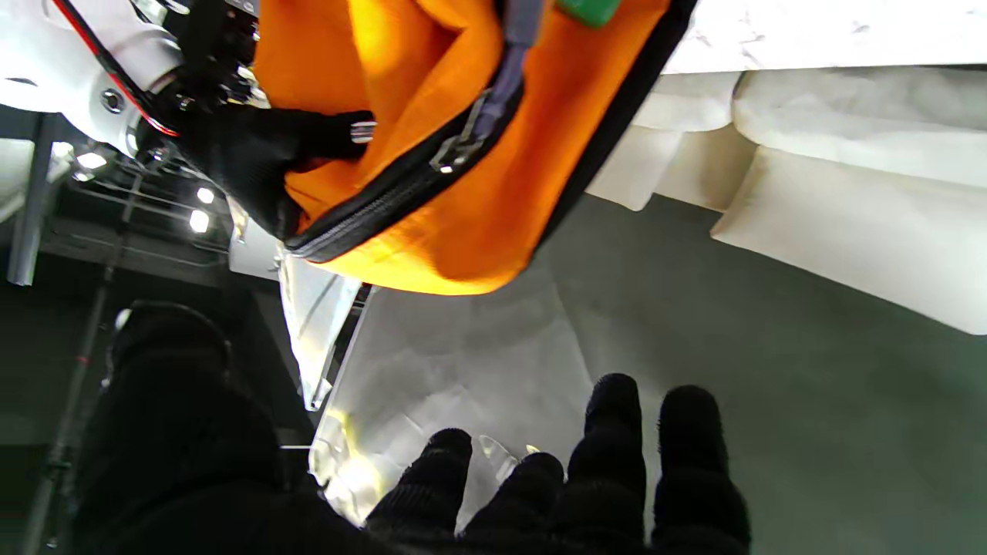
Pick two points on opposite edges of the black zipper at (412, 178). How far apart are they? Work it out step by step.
Actual span ≈ 1.6 cm
Opposite edges: (398, 158), (428, 200)
Span in the image = √((428 - 398)² + (200 - 158)²) = 52 px
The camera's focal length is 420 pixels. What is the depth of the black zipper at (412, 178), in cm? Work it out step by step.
Depth = focal length × actual span / span in the image = 420 × 1.6 / 52 = 12.9 cm
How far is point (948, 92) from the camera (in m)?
0.451
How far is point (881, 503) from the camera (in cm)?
43.3
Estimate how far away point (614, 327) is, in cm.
66.9
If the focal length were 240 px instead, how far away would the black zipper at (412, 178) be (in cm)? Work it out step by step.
Depth = focal length × actual span / span in the image = 240 × 1.6 / 52 = 7.4 cm
